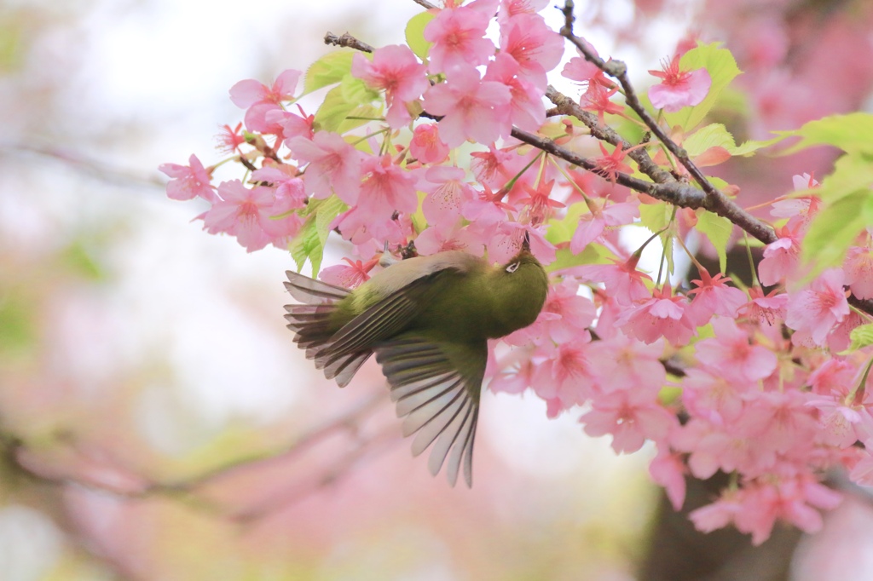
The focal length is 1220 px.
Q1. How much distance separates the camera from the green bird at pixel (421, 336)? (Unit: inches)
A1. 19.3

